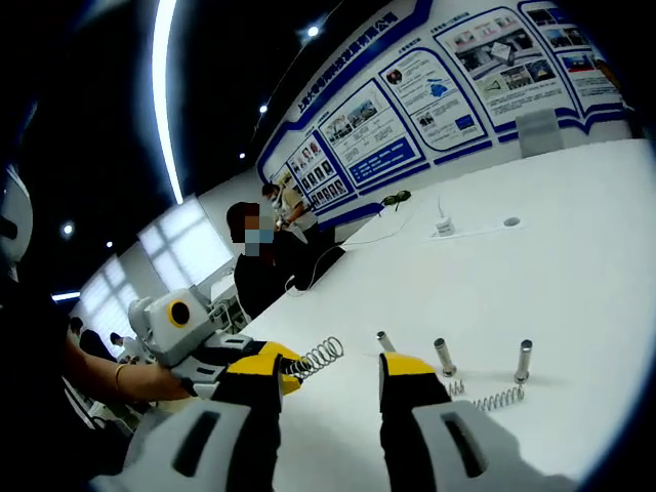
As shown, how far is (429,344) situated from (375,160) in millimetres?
2603

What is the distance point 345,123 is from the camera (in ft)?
7.804

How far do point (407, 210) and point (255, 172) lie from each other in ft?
15.638

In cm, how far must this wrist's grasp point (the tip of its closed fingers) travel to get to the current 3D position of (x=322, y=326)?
33.2

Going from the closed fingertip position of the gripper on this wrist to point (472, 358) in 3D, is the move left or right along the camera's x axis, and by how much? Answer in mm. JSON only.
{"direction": "right", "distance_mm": 155}

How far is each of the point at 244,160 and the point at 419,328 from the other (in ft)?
18.450

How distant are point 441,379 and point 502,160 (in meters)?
2.146

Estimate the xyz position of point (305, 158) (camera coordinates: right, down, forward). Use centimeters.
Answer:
(-42.4, -156.4, 329.1)

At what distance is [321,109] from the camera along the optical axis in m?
2.449

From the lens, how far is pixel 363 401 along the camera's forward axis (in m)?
0.221

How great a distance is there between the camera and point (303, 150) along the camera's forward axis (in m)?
3.192

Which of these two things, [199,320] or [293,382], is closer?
[293,382]

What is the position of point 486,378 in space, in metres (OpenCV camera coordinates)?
(0.160, 0.129, 0.151)

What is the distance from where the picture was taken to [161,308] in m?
0.153

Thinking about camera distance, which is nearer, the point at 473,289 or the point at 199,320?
the point at 199,320

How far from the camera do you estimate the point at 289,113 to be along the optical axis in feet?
9.414

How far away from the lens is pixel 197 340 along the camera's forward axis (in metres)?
0.181

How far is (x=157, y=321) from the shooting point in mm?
145

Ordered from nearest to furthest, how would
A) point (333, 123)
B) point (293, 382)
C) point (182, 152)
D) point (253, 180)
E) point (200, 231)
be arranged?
point (293, 382) < point (333, 123) < point (182, 152) < point (200, 231) < point (253, 180)

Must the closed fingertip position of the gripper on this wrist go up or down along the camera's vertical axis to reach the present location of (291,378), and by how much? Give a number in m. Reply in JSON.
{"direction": "down", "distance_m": 0.028}

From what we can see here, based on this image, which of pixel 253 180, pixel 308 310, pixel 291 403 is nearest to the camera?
pixel 291 403

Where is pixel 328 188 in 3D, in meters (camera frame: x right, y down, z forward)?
(-0.053, -1.063, 3.399)

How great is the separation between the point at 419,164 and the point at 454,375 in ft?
7.813

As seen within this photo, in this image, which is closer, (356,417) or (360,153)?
(356,417)

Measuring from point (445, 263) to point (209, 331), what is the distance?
1.338 feet

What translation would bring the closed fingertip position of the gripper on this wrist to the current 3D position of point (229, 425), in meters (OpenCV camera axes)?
(-0.035, -0.011, -0.082)

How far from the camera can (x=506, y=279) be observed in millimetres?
243
